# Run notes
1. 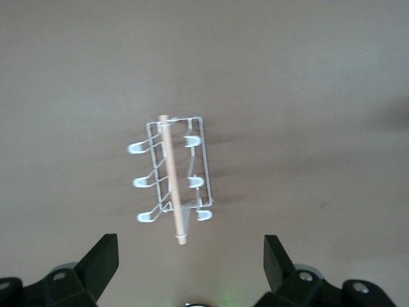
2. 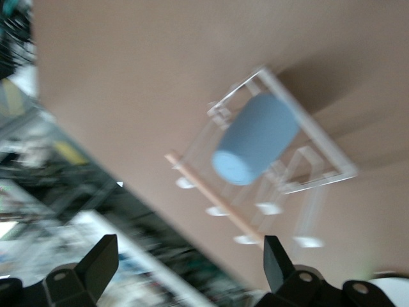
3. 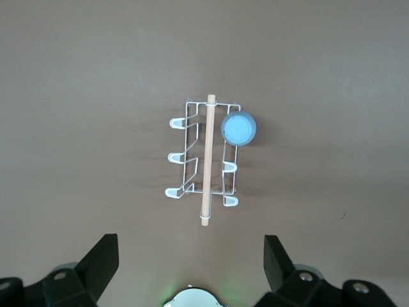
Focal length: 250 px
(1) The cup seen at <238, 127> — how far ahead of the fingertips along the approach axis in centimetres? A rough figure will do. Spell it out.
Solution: Thirty centimetres
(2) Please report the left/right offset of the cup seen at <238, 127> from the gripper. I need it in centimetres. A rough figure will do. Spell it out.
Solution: Seven centimetres right
